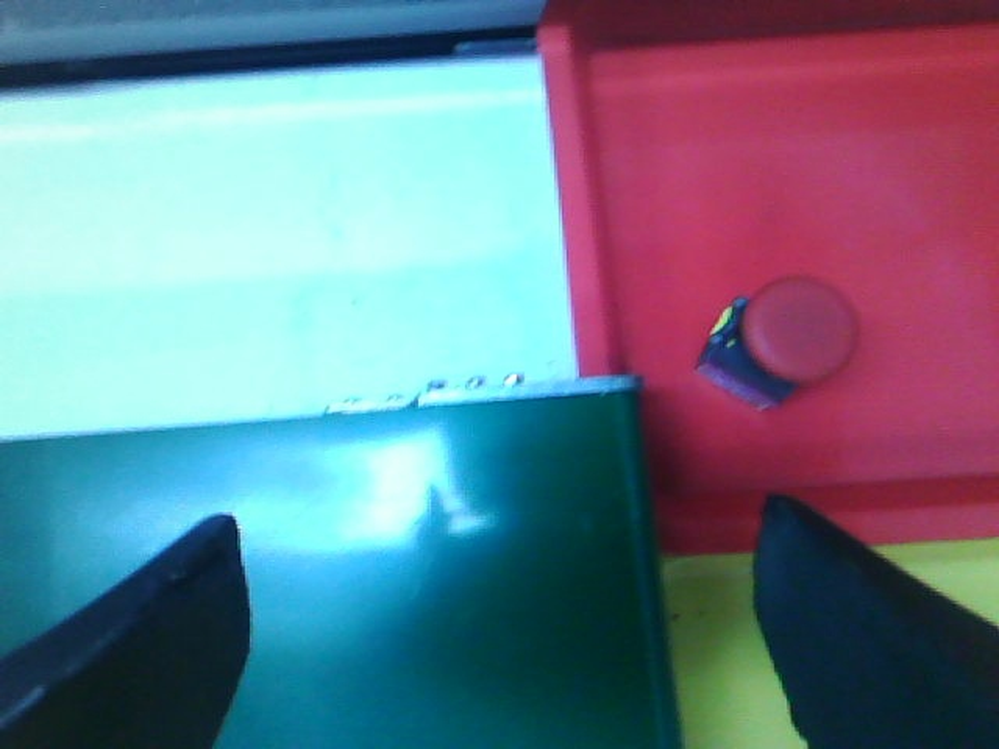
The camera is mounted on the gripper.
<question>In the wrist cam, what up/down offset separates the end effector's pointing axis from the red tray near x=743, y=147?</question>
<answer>1.4 inches up</answer>
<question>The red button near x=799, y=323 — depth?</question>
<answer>approximately 10.3 inches</answer>
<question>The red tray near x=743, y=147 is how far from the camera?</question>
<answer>approximately 14.1 inches</answer>
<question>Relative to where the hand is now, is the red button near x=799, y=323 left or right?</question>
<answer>right</answer>
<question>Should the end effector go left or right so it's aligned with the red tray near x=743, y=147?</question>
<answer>right</answer>
